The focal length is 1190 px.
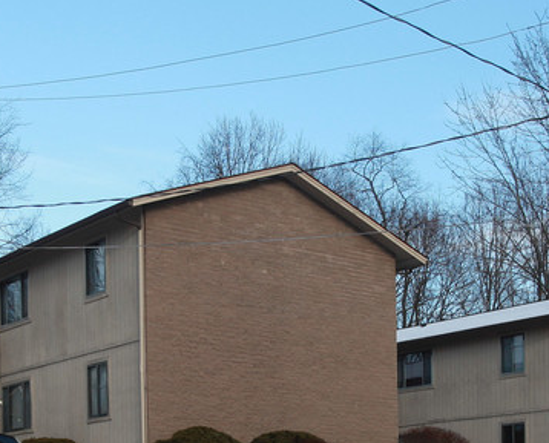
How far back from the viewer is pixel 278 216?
30.3 metres

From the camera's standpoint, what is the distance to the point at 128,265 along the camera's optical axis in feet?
91.1

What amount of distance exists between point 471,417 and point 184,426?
15.7 meters

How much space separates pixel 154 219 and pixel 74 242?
3473mm

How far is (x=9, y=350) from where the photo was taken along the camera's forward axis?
33.5 m

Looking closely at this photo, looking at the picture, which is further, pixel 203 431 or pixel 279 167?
pixel 279 167

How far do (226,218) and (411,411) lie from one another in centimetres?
1625

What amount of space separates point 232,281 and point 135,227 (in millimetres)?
2841

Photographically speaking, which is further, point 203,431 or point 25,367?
point 25,367

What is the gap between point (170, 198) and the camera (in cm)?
2803

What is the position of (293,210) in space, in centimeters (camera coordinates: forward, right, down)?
(3069, 49, -26)

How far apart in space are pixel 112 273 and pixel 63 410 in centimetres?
431

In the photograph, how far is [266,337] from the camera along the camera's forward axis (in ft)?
95.8

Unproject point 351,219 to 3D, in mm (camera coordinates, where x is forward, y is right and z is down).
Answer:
(31713, 2042, -25)

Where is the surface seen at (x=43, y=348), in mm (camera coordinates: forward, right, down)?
(31665, -6175, 3401)

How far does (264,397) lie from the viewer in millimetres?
28794

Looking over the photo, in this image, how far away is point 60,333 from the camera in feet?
101

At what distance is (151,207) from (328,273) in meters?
5.66

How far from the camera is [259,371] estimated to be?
94.7ft

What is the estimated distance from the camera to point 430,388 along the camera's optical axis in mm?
42046
